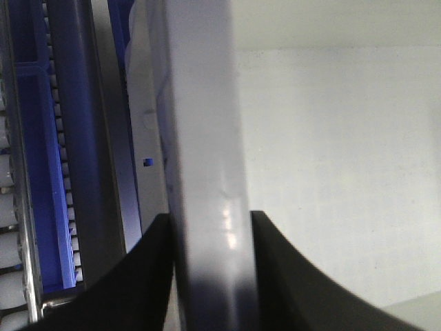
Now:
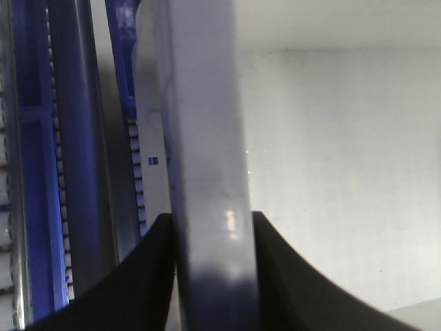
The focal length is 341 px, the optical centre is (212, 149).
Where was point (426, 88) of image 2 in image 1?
[425, 40]
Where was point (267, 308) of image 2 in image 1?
on the gripper
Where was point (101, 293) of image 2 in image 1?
on the gripper
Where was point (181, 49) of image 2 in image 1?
moved
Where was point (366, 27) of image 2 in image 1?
out of view
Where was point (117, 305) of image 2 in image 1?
on the gripper
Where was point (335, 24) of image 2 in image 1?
out of view
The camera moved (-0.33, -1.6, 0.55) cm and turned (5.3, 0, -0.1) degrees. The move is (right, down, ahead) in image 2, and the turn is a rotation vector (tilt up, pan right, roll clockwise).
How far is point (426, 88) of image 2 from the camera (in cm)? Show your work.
Match in image 1: (425, 40)
Lens distortion: small
Without the rotation = (425, 40) rotated by (-5.3, 0, 0.1) degrees = (420, 74)
Parallax in y = 74 - 88 = -14 px
Pixels from centre = 74 - 149 = -75 px
Depth = (focal length × move down - pixels from centre × move ahead) / parallax = (341 × (-1.6) - (-75) × 0.55) / (-14) = (-545.6 - (-41.25)) / (-14) = -504.35 / (-14) = 36.0 cm
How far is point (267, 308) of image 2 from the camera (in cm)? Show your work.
Match in image 1: it moves with the camera, so can't triangulate
Estimated depth ≈ 9.1 cm
